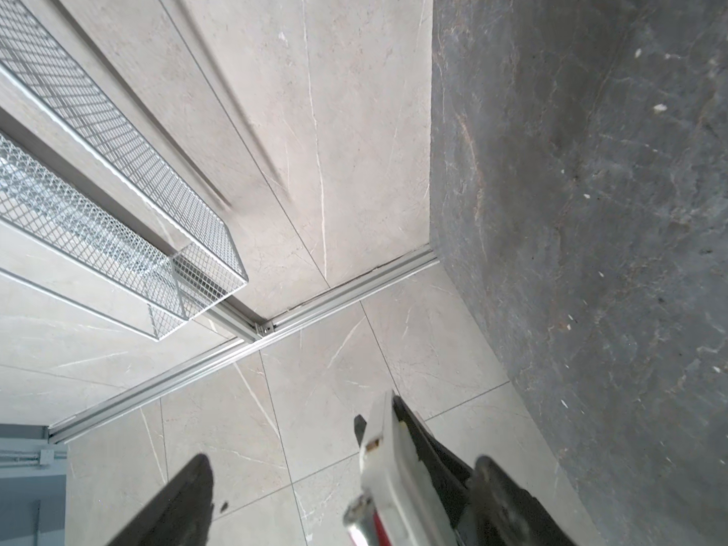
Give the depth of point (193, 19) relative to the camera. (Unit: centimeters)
28.2 cm
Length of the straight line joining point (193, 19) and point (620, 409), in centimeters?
48.6 cm
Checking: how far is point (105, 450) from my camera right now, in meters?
0.700 m
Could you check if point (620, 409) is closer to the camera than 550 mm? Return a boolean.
true
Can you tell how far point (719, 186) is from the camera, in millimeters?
165 mm
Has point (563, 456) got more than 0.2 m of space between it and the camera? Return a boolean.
true
